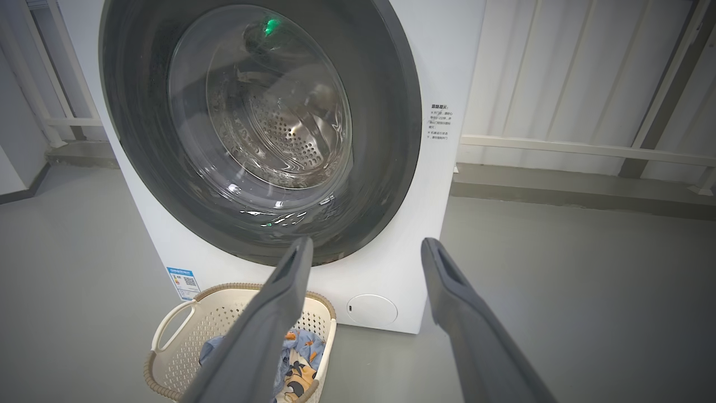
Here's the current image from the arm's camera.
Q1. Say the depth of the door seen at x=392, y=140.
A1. approximately 0.349 m

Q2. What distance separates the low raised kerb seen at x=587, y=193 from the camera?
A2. approximately 1.076 m

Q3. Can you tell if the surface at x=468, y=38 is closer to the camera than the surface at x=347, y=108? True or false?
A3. true

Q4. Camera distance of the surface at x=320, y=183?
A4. approximately 0.478 m

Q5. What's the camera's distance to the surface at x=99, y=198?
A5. approximately 1.171 m

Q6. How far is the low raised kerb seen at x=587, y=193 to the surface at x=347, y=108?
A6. approximately 1.173 m

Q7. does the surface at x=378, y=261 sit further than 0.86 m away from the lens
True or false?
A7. false

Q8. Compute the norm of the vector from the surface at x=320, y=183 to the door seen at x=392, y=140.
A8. approximately 0.173 m

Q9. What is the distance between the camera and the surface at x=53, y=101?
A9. approximately 1.310 m

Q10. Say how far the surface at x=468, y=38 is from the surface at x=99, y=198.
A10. approximately 1.501 m

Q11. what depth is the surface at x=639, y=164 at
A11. approximately 1.142 m

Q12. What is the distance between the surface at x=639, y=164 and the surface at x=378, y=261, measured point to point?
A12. approximately 1.368 m

